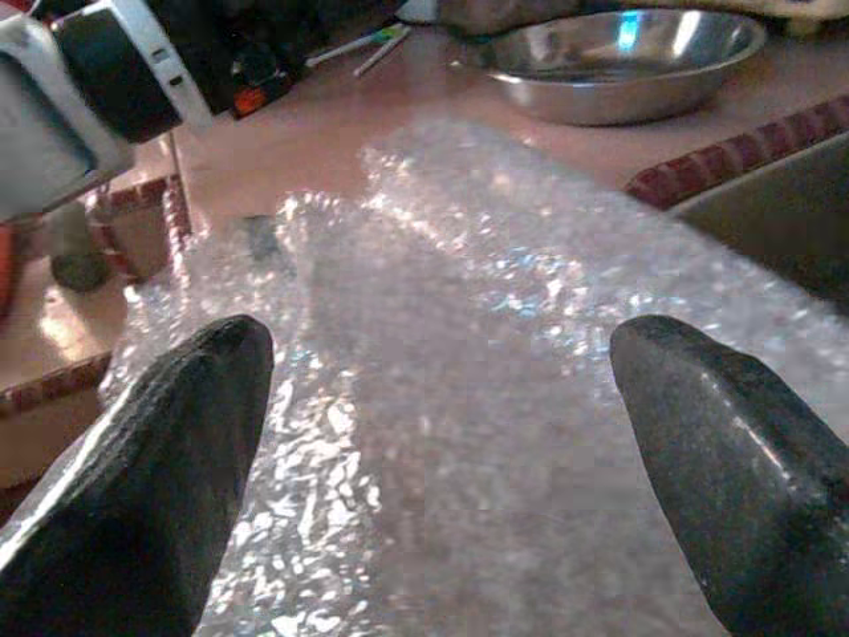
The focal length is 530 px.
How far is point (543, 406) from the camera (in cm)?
12.6
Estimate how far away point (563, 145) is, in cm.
30.1
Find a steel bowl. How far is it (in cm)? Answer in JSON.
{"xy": [620, 67], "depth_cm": 36.1}
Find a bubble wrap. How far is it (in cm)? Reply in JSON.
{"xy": [449, 485], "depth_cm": 11.6}
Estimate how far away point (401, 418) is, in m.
0.13
